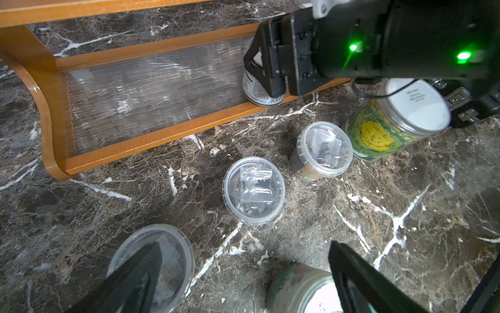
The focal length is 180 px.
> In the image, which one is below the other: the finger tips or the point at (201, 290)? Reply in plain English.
The point at (201, 290) appears below the finger tips in the image.
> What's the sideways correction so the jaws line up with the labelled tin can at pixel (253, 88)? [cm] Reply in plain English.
Estimate: 1.2 centimeters right.
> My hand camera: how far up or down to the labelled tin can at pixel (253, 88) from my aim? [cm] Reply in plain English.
Around 4.8 centimeters up, I think.
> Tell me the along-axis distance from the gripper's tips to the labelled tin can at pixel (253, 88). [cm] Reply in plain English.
That'd be 21.4 centimeters.
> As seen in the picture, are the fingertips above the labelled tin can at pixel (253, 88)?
No.
